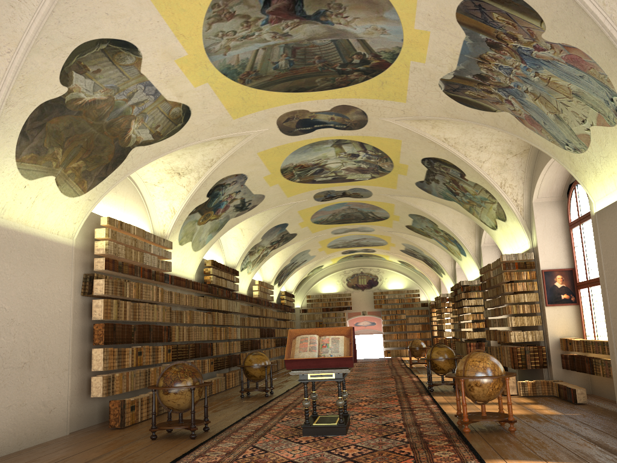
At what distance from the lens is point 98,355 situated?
39.2ft

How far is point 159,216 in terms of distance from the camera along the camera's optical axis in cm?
1636

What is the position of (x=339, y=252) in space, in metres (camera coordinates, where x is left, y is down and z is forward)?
(-2.15, 0.74, 37.06)

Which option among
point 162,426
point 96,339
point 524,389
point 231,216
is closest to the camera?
point 162,426

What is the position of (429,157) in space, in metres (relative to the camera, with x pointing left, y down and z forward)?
(-3.59, -2.53, 15.86)

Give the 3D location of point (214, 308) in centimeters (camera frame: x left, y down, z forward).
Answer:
(353, 247, 1998)

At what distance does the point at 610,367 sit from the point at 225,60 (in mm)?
10187

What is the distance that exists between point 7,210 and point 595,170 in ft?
35.9

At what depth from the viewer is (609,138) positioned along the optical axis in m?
9.09

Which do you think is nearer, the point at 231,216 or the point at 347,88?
the point at 347,88

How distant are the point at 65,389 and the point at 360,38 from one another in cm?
938

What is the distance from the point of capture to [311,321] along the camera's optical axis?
40.9m

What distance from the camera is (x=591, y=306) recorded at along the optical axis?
1343cm

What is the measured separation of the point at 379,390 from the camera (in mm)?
16780

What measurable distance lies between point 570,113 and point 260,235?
16.0 metres

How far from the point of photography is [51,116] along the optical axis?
31.4ft

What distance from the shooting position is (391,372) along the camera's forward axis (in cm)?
2431

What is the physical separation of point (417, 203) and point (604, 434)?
13.9m

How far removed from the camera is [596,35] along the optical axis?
762cm

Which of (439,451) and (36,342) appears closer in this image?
(439,451)

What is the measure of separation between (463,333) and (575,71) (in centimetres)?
1601

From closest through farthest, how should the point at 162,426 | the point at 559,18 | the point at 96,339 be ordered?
the point at 559,18 < the point at 162,426 < the point at 96,339

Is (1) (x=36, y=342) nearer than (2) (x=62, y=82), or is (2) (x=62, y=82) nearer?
(2) (x=62, y=82)
